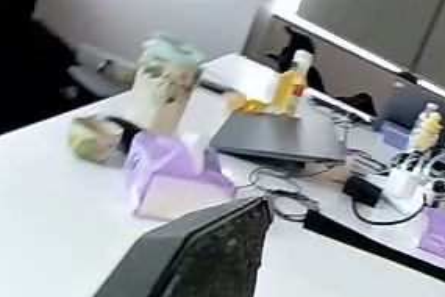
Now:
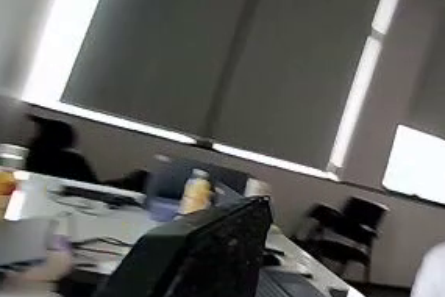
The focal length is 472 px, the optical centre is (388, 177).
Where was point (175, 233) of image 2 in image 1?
on the gripper
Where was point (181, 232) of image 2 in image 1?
on the gripper
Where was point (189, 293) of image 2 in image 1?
on the gripper
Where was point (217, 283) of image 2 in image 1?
on the gripper
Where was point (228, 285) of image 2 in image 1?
on the gripper
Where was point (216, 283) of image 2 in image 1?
on the gripper
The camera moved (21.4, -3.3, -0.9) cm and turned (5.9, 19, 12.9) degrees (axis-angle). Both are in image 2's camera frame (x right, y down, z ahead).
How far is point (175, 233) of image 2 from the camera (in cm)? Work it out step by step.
In image 1: it moves with the camera, so can't triangulate
Depth ≈ 7.2 cm
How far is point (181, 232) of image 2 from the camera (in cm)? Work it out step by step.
In image 1: it moves with the camera, so can't triangulate
Depth ≈ 7.3 cm
